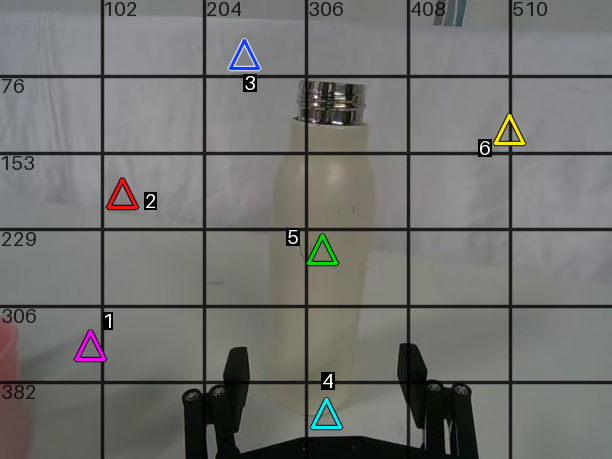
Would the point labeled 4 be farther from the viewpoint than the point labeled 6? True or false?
false
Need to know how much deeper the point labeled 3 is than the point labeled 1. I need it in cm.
22.2cm
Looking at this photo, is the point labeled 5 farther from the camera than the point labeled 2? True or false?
false
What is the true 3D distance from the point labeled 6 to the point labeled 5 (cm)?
43.2cm
